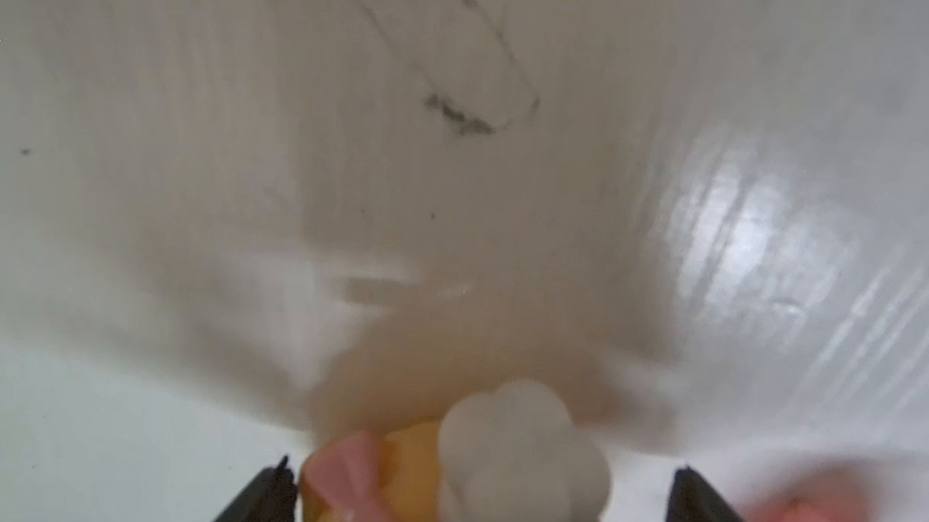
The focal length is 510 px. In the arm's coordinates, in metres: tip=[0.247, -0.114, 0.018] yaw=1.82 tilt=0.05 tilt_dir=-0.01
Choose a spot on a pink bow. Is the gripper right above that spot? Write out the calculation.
Pink bow: at (342, 471)
Going straight down, the gripper lands at: (481, 496)
Error right in the picture: about -0.024 m
Error up in the picture: about 0.011 m
Picture right, in the arm's axes = (cos(yaw), sin(yaw)) = (cos(1.82), sin(1.82)) = (-0.247, 0.969)
Picture up, in the arm's axes = (-sin(yaw), cos(yaw)) = (-0.969, -0.247)
Move = error right * picture right + error up * picture up = -0.024 * (-0.247, 0.969) + 0.011 * (-0.969, -0.247) = (-0.005, -0.026) m
New position = tip + move = (0.247, -0.114) + (-0.005, -0.026) = (0.242, -0.140) m
Length of the move = sqrt((-0.005)^2 + (-0.026)^2) = 0.026 m
Lined up (within 0.02 m)? 0.026 >= 0.02, so no
